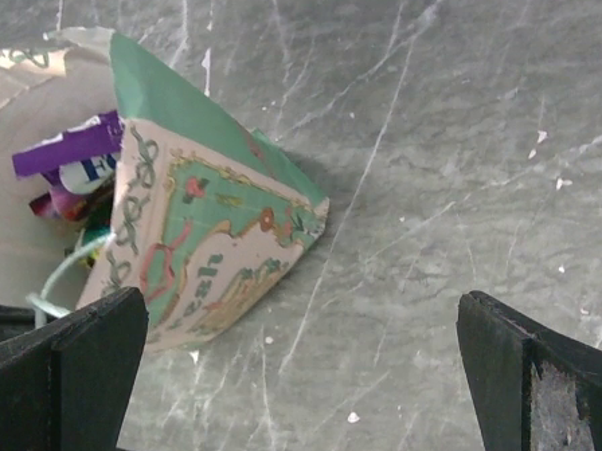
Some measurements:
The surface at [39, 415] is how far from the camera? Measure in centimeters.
~9.5 centimeters.
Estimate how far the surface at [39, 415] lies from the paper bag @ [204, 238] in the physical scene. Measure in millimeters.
~242 millimeters.
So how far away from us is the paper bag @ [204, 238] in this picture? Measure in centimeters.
~33.5 centimeters.
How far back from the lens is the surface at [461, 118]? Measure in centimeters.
~44.5 centimeters.
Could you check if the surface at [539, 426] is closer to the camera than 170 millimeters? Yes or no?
Yes.
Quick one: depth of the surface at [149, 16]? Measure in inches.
~23.6 inches.
